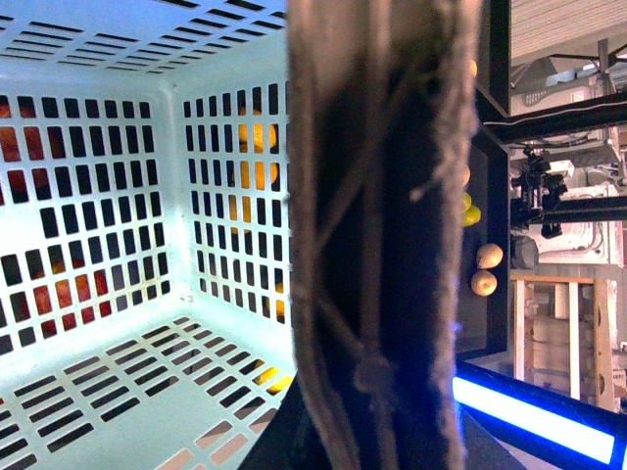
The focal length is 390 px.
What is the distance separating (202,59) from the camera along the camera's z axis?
0.794 feet

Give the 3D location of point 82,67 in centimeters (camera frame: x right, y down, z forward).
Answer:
(-14.3, -10.7, 24.0)

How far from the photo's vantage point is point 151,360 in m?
0.218

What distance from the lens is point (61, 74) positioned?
233 mm

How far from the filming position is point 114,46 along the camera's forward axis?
0.215 m

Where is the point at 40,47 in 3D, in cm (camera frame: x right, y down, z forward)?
(-14.6, -10.3, 20.8)

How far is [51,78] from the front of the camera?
0.755 ft

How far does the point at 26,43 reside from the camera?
0.661ft

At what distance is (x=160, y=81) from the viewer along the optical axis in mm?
263

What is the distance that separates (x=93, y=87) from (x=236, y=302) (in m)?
0.162

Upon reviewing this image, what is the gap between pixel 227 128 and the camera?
0.248 meters
